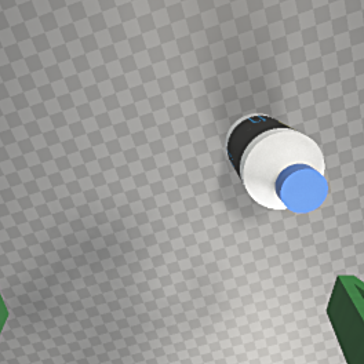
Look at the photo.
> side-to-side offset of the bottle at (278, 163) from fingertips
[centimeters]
Approximately 7.2 cm to the right.
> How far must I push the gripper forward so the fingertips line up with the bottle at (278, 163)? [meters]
Looks like 0.132 m.
